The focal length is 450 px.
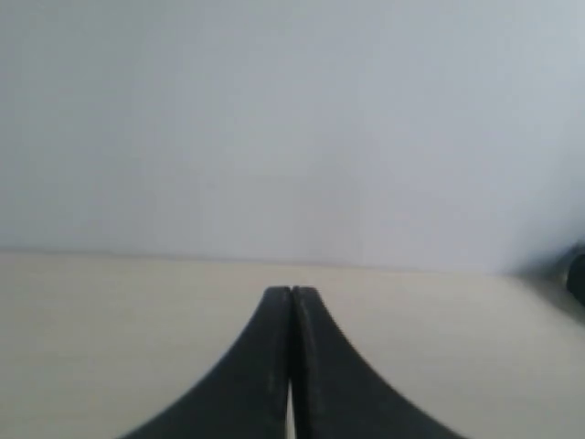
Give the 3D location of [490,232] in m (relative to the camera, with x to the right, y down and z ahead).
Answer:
(0.348, 0.059, 0.791)

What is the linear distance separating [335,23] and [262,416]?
1.855 feet

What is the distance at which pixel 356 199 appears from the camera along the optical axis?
0.713m

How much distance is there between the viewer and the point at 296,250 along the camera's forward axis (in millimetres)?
743

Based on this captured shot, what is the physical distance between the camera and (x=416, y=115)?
0.655m

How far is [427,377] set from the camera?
1.810ft

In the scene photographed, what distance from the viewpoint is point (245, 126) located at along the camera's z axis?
0.617 meters

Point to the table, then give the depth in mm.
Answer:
(110, 347), 505 mm

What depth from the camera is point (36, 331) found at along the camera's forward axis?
19.79 inches

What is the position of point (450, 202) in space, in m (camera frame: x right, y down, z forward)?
(0.262, 0.006, 0.743)

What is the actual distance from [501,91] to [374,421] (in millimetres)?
693

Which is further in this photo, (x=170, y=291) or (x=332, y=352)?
(x=170, y=291)

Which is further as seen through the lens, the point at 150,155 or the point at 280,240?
the point at 280,240

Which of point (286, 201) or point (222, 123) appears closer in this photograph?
point (222, 123)

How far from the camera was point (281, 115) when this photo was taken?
0.618 meters

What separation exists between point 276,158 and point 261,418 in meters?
0.596

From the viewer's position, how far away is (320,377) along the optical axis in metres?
0.075

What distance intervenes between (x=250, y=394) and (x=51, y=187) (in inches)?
24.15
